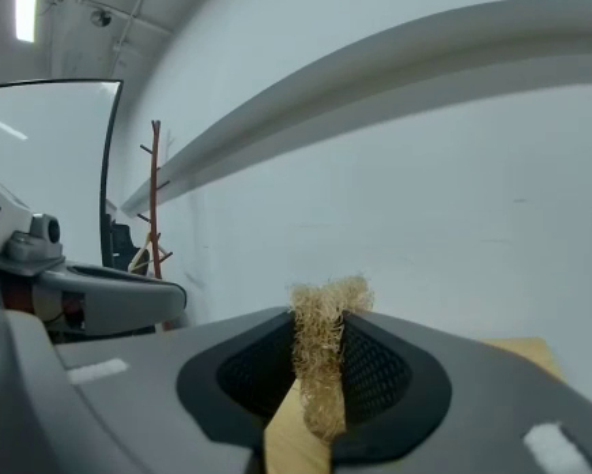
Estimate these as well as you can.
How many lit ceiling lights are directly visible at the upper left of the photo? There is one lit ceiling light visible.
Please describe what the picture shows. The picture shows a grey gripper with black textured inner pads holding a tan, fibrous object in front of a pale wall, with a whiteboard and a reddish-brown stand with pegs to the left.
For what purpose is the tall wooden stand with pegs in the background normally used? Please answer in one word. Hanging
Between the scrubber located at (320, 356) and the surface at (169, 267), what's the distance? Reply in plain English. The scrubber located at (320, 356) and the surface at (169, 267) are 1.612 metres apart.
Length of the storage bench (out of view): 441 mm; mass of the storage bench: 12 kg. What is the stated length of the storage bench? 441 mm
